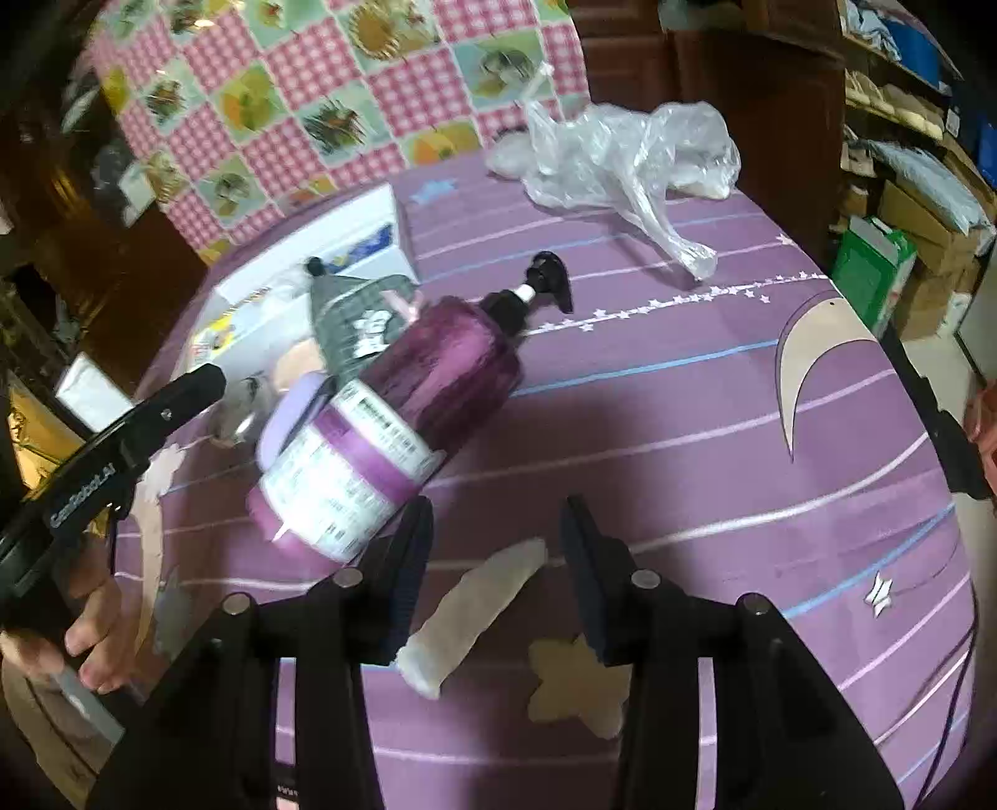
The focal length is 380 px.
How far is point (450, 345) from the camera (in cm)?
15.6
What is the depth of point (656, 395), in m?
0.17
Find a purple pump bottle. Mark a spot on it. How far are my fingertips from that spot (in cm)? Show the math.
Where the fingertips would meet: at (497, 515), depth ≈ 12.9 cm
Purple pump bottle: at (392, 425), depth ≈ 14.4 cm
Ahead = object depth - fingertip depth = 14.4 - 12.9 = 1.5 cm
Right of the fingertips ≈ -4.0 cm
Down from the fingertips ≈ -3.1 cm
Straight-line distance = √(ahead² + right² + down²) = √(1.5² + (-4.0)² + (-3.1)²) = 5.3 cm
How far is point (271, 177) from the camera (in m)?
0.47
